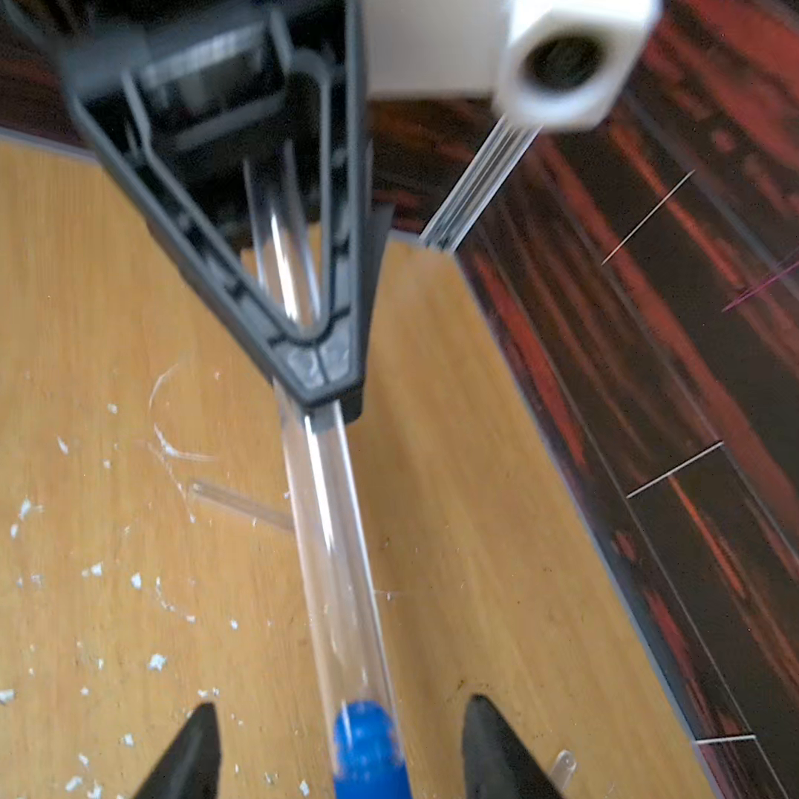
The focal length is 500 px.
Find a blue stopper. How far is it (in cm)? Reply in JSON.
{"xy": [373, 781], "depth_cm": 10.0}
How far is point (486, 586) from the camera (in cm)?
46.0
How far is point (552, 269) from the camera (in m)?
0.639
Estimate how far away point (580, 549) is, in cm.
54.3
